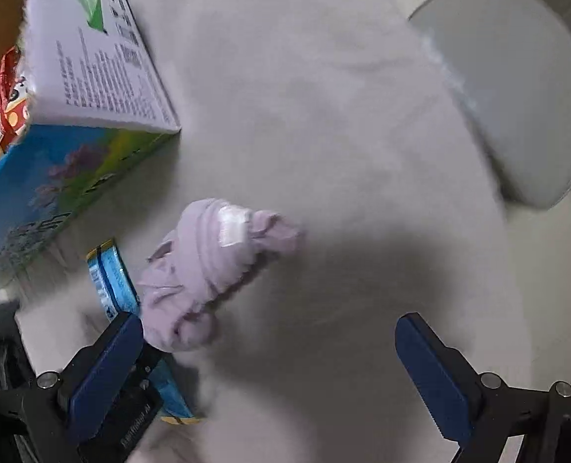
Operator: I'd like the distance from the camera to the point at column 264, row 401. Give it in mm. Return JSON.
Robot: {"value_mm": 200}
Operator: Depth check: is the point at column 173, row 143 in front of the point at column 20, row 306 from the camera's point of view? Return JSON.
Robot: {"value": true}
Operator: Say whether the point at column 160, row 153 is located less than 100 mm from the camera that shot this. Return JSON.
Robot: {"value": false}
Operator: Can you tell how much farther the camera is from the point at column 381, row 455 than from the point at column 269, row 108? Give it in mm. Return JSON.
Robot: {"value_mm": 34}
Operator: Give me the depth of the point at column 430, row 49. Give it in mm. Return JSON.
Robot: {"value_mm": 137}
